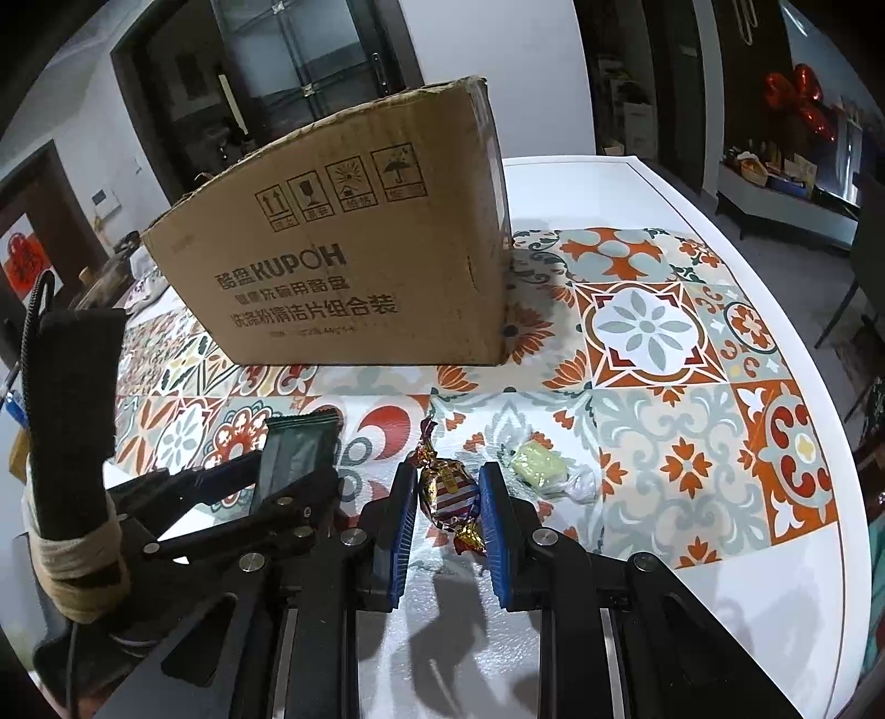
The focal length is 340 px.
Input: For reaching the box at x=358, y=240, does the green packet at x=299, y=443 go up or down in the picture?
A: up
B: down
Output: A
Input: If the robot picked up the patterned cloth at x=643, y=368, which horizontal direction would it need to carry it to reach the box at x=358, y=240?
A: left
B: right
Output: A
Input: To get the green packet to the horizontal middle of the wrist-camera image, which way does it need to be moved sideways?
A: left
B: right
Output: B
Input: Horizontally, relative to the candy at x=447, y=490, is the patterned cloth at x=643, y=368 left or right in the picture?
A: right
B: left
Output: A
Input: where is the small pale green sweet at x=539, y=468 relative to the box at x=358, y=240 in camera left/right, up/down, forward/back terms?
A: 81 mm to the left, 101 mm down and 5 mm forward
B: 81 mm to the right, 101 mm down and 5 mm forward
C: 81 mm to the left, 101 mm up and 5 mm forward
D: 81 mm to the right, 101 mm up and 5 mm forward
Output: B
